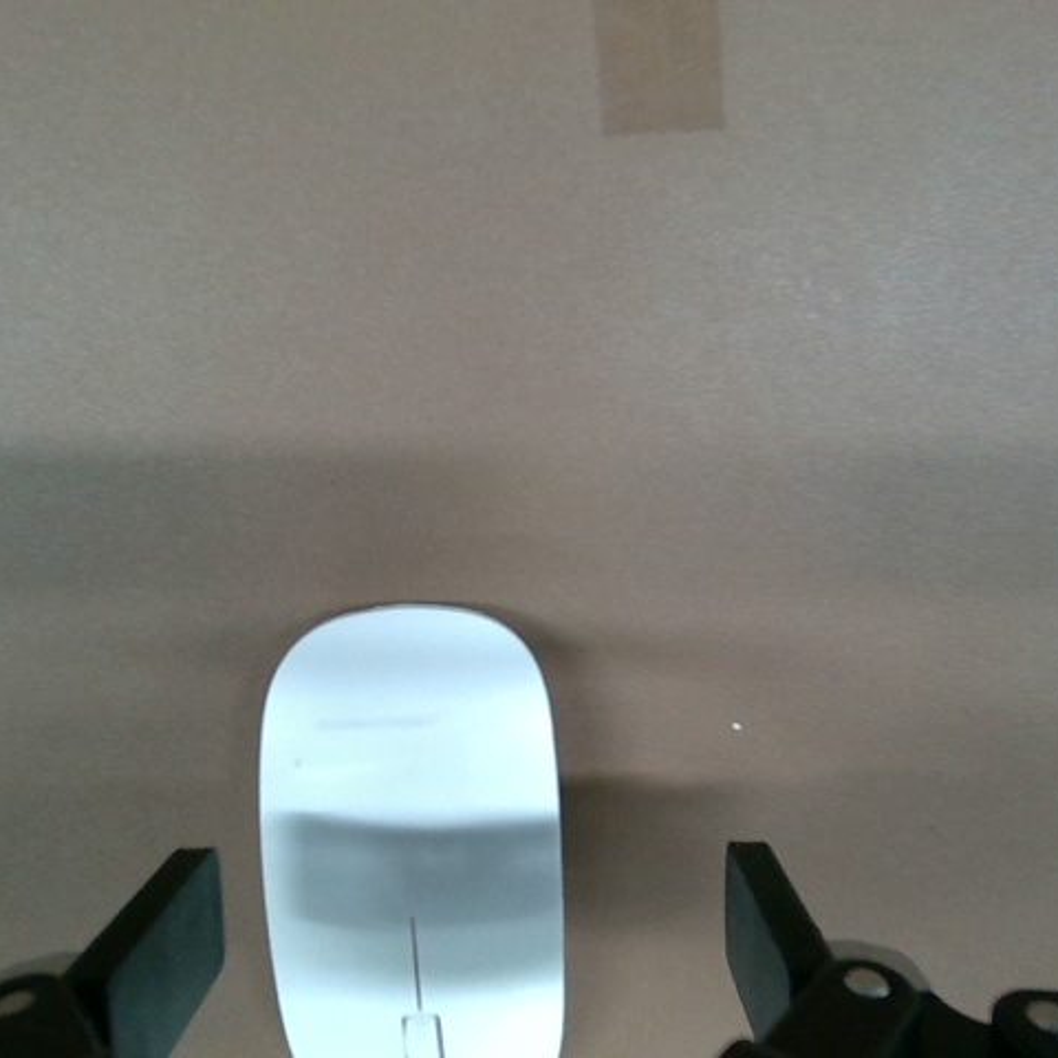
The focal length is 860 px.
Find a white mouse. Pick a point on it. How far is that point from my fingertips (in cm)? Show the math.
Where the fingertips would meet: pixel (477, 861), depth ≈ 16.4 cm
White mouse: pixel (408, 770), depth ≈ 16.6 cm
Forward = object depth − fingertip depth = 16.6 − 16.4 = 0.2 cm
Right of the fingertips ≈ -1.3 cm
Down from the fingertips ≈ -1.7 cm
Distance = √(forward² + right² + down²) = √(0.2² + (-1.3)² + (-1.7)²) = 2.1 cm
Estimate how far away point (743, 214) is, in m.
0.167
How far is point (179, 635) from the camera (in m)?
0.176
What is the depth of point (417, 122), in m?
0.162
